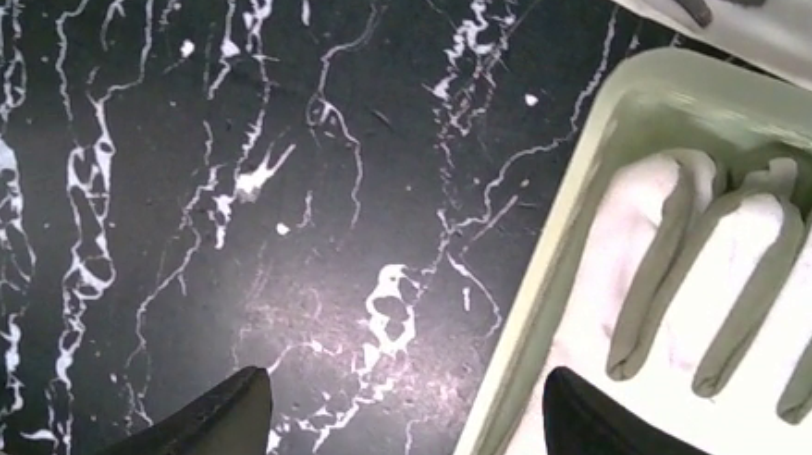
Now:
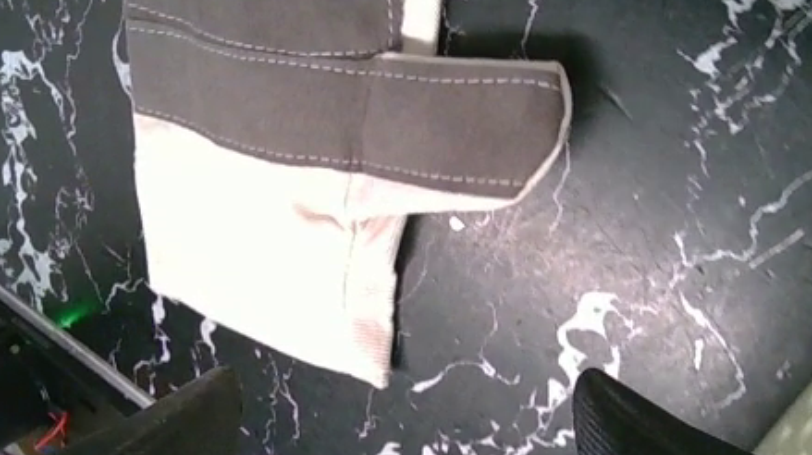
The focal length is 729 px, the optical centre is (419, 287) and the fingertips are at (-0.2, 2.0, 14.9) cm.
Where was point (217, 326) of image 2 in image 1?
[74, 359]
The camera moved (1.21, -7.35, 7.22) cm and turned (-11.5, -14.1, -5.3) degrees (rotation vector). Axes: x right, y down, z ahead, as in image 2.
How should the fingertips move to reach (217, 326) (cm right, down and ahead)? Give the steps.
Match in image 1: (74, 359)
Lens distortion: small
Without the rotation = (74, 359) rotated by (11.5, 14.1, 5.3) degrees = (275, 190)
Parallax in y = 190 - 326 = -136 px
Pixels from centre = 190 - 287 = -97 px
Depth = (focal length · move down - pixels from centre · move ahead) / parallax = (729 · (-7.35) - (-97) · 7.22) / (-136) = (-5358.15 - (-700.34)) / (-136) = -4657.81 / (-136) = 34.2 cm
Right of the camera = (x - centre x) · depth / focal length = (217 - 419) · 34.2 / 729 = -9.5 cm
Down from the camera = (y - centre y) · depth / focal length = (326 - 287) · 34.2 / 729 = 1.8 cm
Offset = (right, down, depth) - fingertips = (-9.5, 1.8, 34.2) - (-0.2, 2.0, 14.9) = (-9.3, -0.2, 19.3) cm
Between the fingers? no
